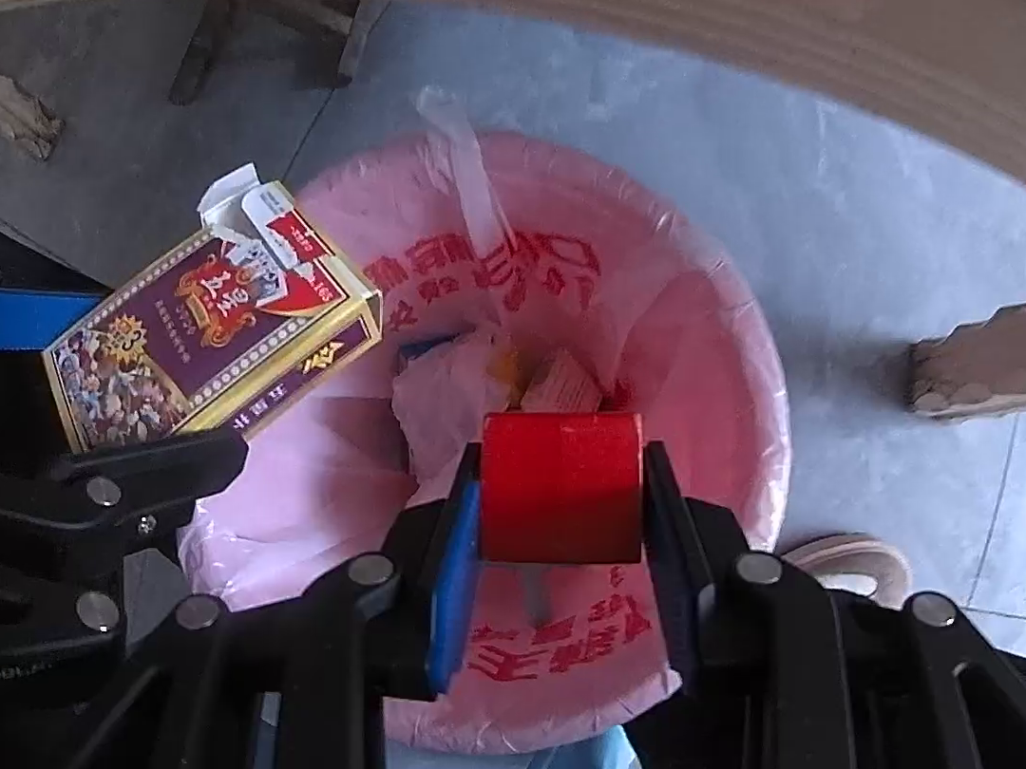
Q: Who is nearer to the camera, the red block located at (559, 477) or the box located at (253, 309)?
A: the red block
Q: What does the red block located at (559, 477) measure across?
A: about 3.0 centimeters
